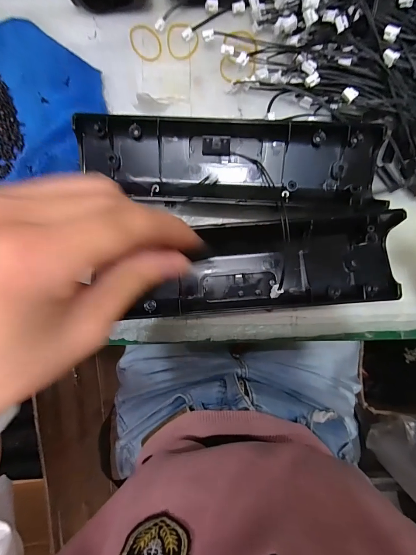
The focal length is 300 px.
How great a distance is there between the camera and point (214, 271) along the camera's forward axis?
0.256 meters

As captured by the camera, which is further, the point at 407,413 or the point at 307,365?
the point at 407,413

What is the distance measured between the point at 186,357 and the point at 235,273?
0.805ft

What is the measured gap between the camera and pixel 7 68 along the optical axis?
261 millimetres

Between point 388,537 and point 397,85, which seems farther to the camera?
point 397,85

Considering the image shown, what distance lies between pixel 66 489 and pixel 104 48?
71.5cm

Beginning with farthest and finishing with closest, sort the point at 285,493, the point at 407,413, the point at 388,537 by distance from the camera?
the point at 407,413, the point at 285,493, the point at 388,537

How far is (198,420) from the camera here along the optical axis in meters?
0.361

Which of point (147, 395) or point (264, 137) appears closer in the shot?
point (264, 137)

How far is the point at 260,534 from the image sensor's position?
0.199 m

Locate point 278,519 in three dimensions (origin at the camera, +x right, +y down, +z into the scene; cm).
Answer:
(4.8, 16.6, 20.8)

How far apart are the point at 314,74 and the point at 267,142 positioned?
58 mm

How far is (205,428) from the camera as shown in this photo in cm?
35.4

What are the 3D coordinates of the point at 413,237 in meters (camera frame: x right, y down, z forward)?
(0.173, -0.034, 0.257)

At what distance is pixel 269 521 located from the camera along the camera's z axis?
0.207m

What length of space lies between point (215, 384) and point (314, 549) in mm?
213

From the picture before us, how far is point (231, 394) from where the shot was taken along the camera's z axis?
1.252 feet

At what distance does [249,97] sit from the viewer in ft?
0.860

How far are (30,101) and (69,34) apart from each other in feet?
0.224

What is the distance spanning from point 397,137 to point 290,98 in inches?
3.61

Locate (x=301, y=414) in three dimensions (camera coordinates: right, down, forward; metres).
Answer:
(0.118, 0.174, 0.385)

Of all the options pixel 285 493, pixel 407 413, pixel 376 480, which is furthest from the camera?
pixel 376 480

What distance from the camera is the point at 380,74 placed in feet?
0.749
